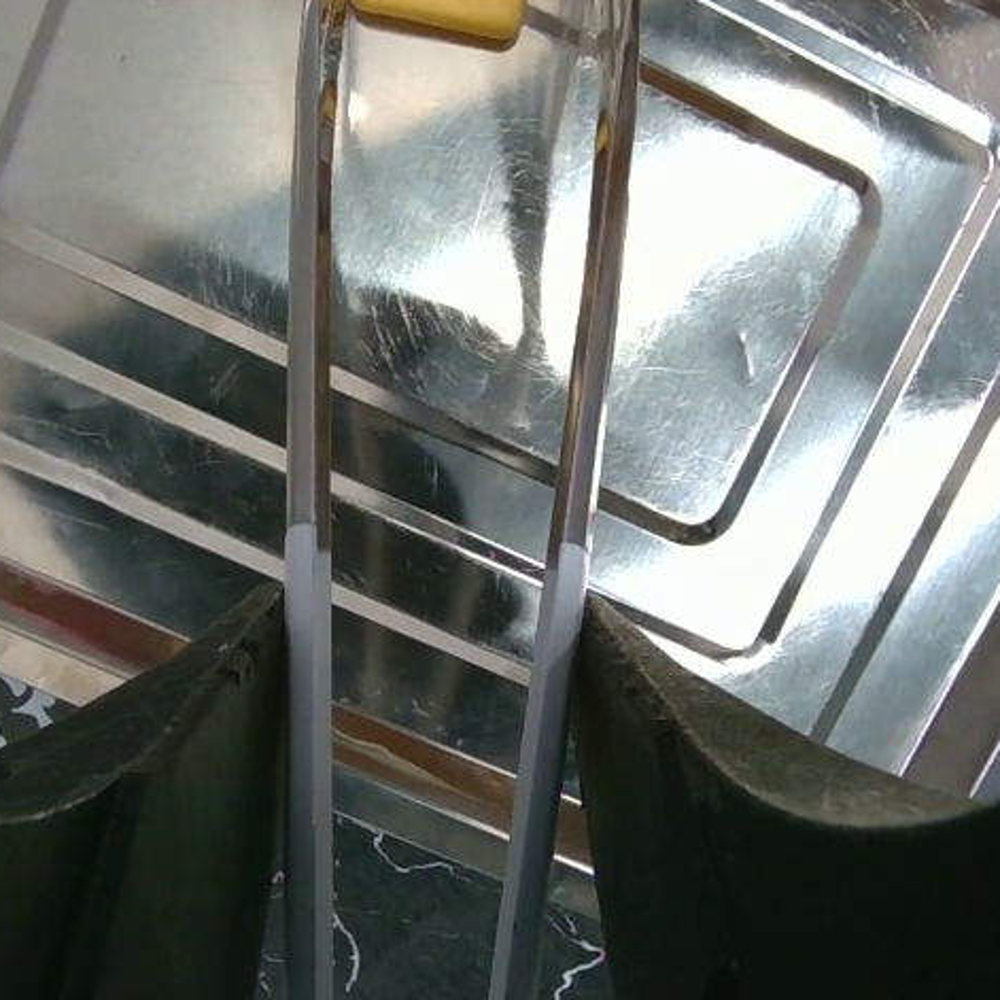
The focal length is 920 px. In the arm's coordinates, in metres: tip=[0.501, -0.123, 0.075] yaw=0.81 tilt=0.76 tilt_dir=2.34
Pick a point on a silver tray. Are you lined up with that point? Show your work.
Silver tray: at (990, 192)
Where the gripper would land if it went straight down: (426, 549)
Gap right in the picture ≈ 0.123 m
Gap up in the picture ≈ 0.078 m
Picture right, in the arm's axes = (cos(yaw), sin(yaw)) = (cos(0.81), sin(0.81)) = (0.689, 0.724)
Picture up, in the arm's axes = (-sin(yaw), cos(yaw)) = (-0.724, 0.689)
Move = gap right × picture right + gap up × picture up = 0.123 × (0.689, 0.724) + 0.078 × (-0.724, 0.689) = (0.028, 0.143) m
Target = tip + move = (0.501, -0.123) + (0.028, 0.143) = (0.529, 0.020) m
Length of the move = √(0.028² + 0.143²) = 0.146 m
Lined up (within 0.02 m)? 0.146 ≥ 0.02, so no
